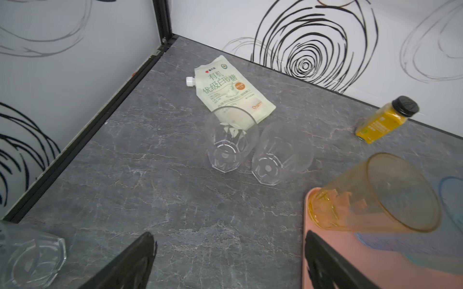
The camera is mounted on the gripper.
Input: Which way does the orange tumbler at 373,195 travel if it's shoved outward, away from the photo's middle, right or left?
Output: Right
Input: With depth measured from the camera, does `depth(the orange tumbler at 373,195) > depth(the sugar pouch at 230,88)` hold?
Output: No
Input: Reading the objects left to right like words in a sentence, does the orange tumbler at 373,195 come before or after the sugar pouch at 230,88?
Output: After
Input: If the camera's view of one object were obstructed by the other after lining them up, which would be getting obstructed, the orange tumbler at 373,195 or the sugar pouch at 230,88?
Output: The sugar pouch
